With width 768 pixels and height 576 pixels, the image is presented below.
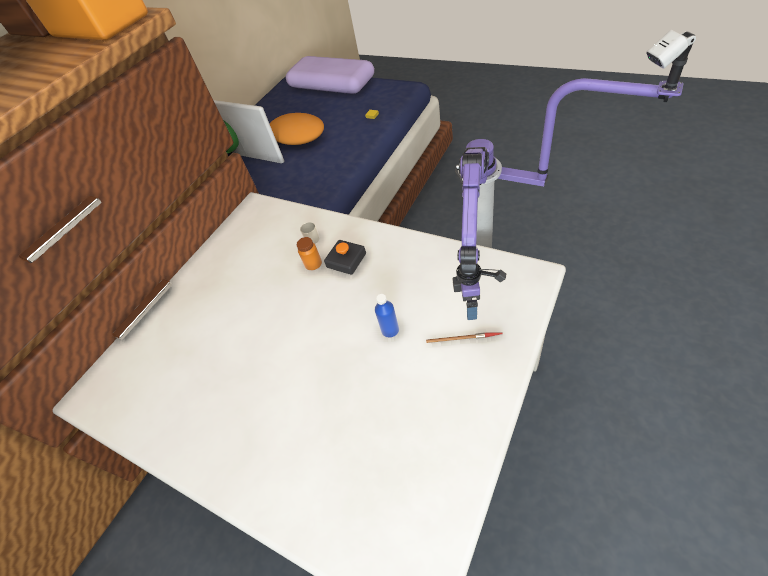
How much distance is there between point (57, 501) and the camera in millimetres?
1812

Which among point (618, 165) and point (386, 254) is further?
point (618, 165)

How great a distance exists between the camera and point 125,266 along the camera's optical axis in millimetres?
1758

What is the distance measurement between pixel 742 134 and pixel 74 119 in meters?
3.785

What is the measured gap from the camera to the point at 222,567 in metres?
1.910

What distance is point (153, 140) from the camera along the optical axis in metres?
1.715

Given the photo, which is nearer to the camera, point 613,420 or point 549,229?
point 613,420

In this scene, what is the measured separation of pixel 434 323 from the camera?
1599mm

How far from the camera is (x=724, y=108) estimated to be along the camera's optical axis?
319.9 centimetres

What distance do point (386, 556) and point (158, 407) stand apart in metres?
0.936

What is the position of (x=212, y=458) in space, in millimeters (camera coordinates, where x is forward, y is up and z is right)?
(1424, -543, -546)

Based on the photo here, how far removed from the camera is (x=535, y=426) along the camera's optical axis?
6.749 ft

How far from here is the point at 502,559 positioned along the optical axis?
5.790 feet

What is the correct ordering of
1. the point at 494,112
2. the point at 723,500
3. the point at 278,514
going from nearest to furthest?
the point at 278,514
the point at 723,500
the point at 494,112

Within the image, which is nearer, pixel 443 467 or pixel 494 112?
pixel 443 467

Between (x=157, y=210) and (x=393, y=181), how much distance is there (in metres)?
1.392

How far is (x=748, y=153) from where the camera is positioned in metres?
2.891

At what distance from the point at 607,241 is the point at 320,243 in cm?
174.4

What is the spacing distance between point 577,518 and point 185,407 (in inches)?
62.26

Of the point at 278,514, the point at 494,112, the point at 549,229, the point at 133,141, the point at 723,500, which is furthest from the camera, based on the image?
the point at 494,112

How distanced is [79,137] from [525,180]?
155.7 centimetres

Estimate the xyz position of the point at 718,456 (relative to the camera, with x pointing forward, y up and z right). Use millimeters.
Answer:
(1862, -702, 1393)

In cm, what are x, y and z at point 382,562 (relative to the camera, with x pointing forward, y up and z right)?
(117.3, -72.0, -0.4)
